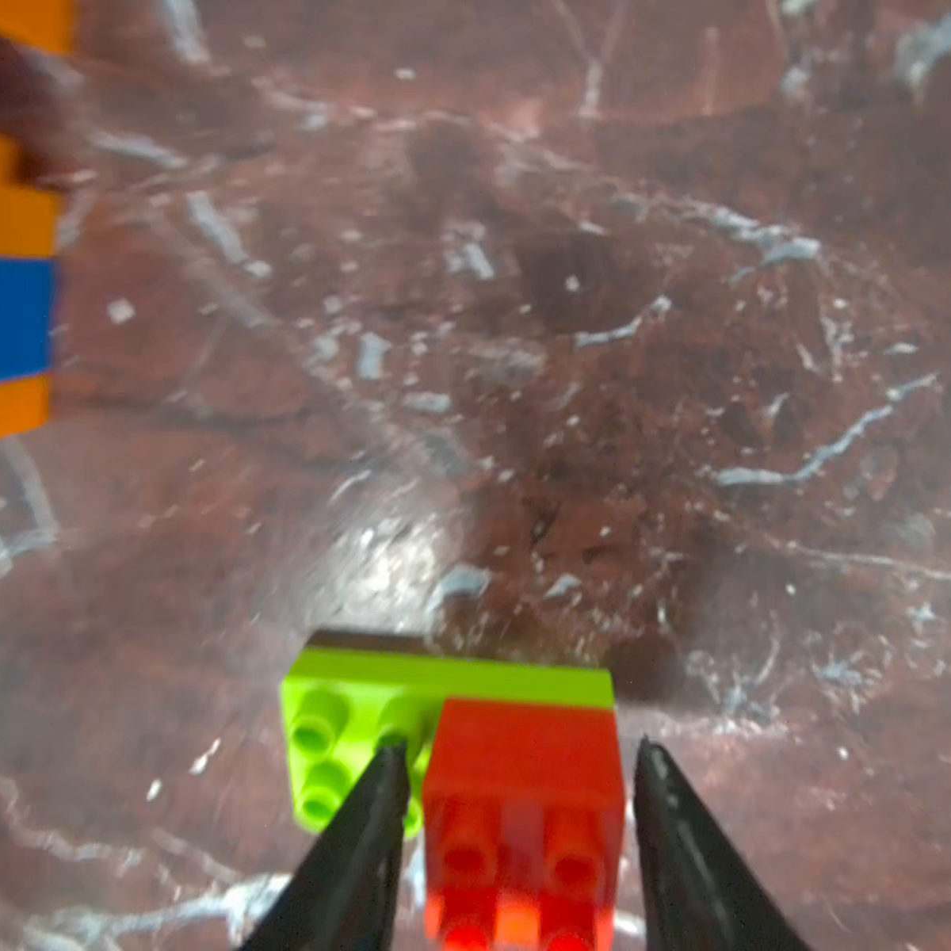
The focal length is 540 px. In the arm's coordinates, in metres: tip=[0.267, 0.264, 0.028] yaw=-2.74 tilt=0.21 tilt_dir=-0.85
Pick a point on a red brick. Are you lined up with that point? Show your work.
Red brick: at (523, 791)
Spot straight below the gripper: (520, 771)
Error right in the image ≈ 0.001 m
Error up in the image ≈ 0.008 m, after correcting for the viewing angle (in raw pixels, the point is below the landing spot)
Image right, in the arm's axes = (cos(yaw), sin(yaw)) = (cos(-2.74), sin(-2.74)) = (-0.920, -0.391)
Image up, in the arm's axes = (-sin(yaw), cos(yaw)) = (0.391, -0.920)
Move = error right * image right + error up * image up = 0.001 * (-0.920, -0.391) + 0.008 * (0.391, -0.920) = (0.002, -0.008) m
Goal = tip + move = (0.267, 0.264) + (0.002, -0.008) = (0.269, 0.256) m
Length of the move = sqrt(0.002^2 + (-0.008)^2) = 0.008 m
Lined up (within 0.02 m)? 0.008 < 0.02, so yes
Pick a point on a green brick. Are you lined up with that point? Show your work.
Green brick: at (337, 723)
Spot straight below the gripper: (520, 771)
Error right in the image ≈ -0.035 m
Error up in the image ≈ 0.004 m
Image right, in the arm's axes = (cos(yaw), sin(yaw)) = (cos(-2.74), sin(-2.74)) = (-0.920, -0.391)
Image up, in the arm's axes = (-sin(yaw), cos(yaw)) = (0.391, -0.920)
Move = error right * image right + error up * image up = -0.035 * (-0.920, -0.391) + 0.004 * (0.391, -0.920) = (0.034, 0.010) m
Goal = tip + move = (0.267, 0.264) + (0.034, 0.010) = (0.301, 0.274) m
Length of the move = sqrt(0.034^2 + 0.010^2) = 0.035 m
Lined up (within 0.02 m)? 0.035 >= 0.02, so no
